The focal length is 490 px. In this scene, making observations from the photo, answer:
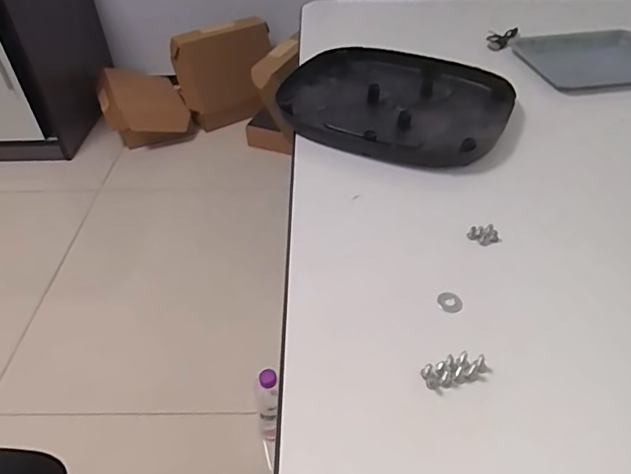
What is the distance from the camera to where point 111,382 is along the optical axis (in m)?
1.51

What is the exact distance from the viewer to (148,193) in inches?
63.28

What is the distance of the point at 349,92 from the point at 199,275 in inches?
45.87

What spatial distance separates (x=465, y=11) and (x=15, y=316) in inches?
63.57

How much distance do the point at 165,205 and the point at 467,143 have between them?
135.3 centimetres

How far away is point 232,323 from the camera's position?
151.5 cm

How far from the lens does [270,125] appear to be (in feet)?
5.36

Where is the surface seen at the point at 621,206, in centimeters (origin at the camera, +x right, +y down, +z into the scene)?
(24.8, -2.5, 39.7)

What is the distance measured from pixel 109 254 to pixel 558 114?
1462 mm

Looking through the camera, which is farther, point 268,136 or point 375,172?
point 268,136

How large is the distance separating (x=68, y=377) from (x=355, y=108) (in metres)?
1.41

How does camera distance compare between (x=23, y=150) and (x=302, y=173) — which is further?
(x=23, y=150)

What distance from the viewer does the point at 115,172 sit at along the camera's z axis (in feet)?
5.28

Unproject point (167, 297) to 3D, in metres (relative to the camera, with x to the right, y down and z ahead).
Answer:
(-0.473, 0.192, 1.568)

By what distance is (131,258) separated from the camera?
160.4 cm

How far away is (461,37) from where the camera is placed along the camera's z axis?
0.75 metres

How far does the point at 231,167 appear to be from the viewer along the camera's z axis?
163.3 centimetres

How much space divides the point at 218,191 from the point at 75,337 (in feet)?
2.10

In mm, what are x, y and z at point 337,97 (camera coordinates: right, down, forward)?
(23, -148, 518)

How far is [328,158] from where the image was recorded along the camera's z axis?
1.424 feet

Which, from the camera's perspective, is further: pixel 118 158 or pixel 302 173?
pixel 118 158
